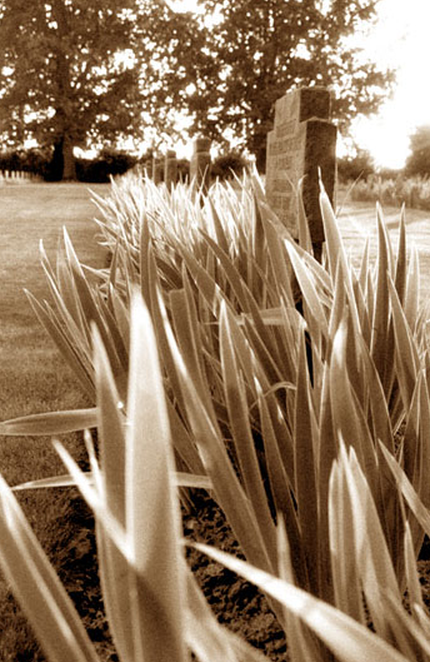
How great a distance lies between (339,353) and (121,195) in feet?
10.5

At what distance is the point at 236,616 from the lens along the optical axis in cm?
72

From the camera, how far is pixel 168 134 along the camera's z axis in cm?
267

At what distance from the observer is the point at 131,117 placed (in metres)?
2.15

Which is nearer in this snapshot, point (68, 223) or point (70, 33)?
point (70, 33)

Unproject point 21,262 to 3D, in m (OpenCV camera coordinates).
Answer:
(-0.92, -0.33, 2.95)

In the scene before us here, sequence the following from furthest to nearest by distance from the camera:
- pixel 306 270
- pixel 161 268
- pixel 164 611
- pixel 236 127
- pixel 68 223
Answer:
1. pixel 68 223
2. pixel 236 127
3. pixel 161 268
4. pixel 306 270
5. pixel 164 611

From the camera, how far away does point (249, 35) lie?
87.2 inches

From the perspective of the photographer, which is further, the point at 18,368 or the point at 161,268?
the point at 18,368

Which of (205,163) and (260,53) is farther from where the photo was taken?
(205,163)

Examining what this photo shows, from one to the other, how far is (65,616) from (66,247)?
31.6 inches

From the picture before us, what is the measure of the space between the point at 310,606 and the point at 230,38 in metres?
2.39

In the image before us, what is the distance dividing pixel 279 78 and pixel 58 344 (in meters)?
2.05

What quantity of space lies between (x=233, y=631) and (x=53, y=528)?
14.5 inches

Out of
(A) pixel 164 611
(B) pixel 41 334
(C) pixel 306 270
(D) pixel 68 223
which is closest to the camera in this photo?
(A) pixel 164 611

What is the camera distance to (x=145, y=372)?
28 centimetres

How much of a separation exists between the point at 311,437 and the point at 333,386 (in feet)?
0.33

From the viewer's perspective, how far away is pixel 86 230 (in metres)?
4.98

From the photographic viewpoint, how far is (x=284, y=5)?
2086 millimetres

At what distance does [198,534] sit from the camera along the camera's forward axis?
2.84 ft

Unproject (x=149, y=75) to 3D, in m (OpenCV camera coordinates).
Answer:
(-0.24, -0.95, 2.31)

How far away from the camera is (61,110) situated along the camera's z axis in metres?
1.87

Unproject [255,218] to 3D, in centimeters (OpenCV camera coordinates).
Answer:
(9, -24, 130)
